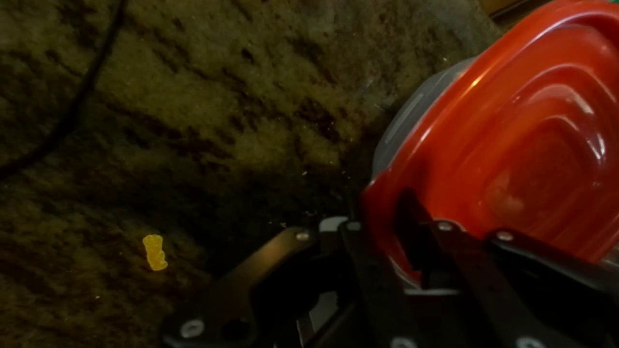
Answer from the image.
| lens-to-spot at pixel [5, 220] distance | 23.8 cm |
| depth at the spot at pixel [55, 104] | 21.3 cm |
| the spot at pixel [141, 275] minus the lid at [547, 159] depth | 8.0 cm |
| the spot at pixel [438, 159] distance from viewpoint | 16.4 cm |
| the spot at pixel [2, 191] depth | 22.9 cm |
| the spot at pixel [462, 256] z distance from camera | 10.2 cm |
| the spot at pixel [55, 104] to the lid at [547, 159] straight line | 28.6 cm |
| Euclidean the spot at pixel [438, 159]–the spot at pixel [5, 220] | 27.6 cm |
